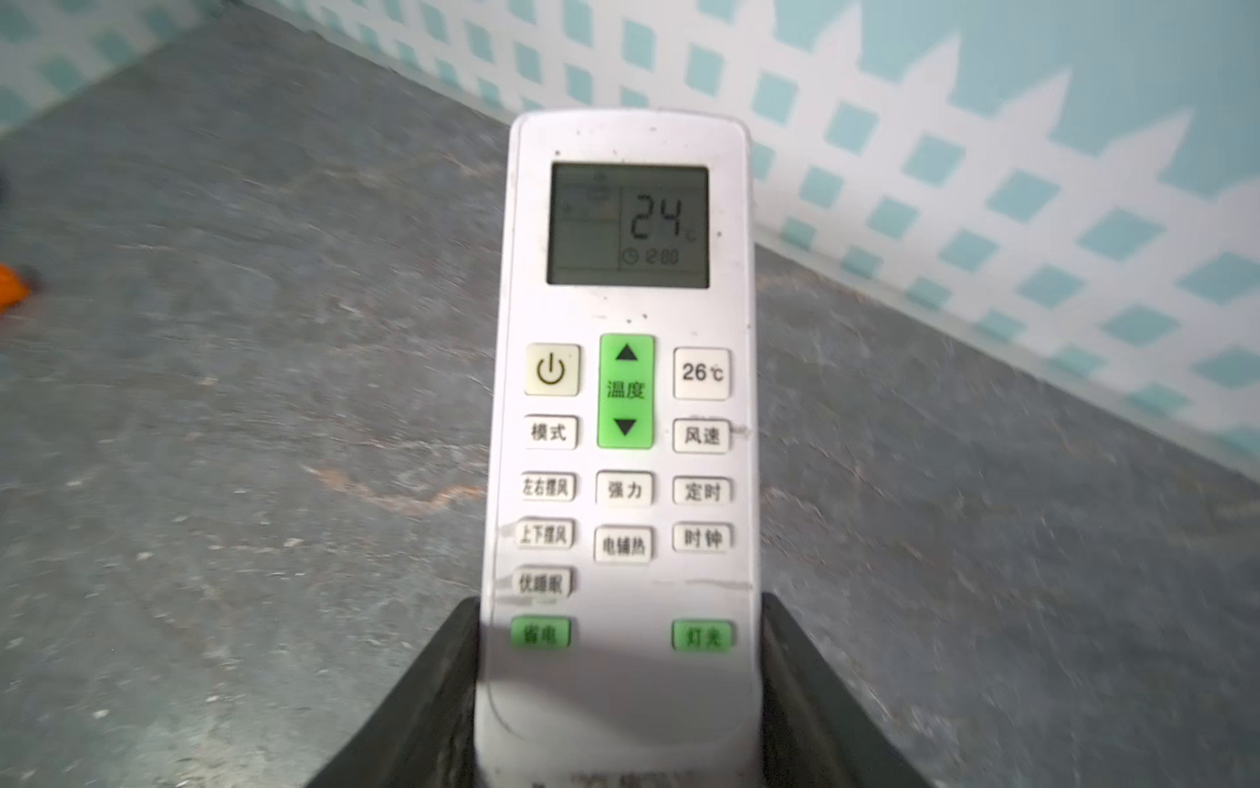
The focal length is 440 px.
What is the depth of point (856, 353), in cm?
34.6
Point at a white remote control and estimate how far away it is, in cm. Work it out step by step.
Location: (619, 682)
Edge pixels: (490, 448), (757, 448)
Size in pixels = 757 − 490 = 267 px
Real size ≈ 5.4 cm
Distance from the camera = focal length × real size ÷ size in pixels = 440 × 5.4 ÷ 267 = 8.9 cm
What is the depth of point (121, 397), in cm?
31.7
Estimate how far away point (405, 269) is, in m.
0.371
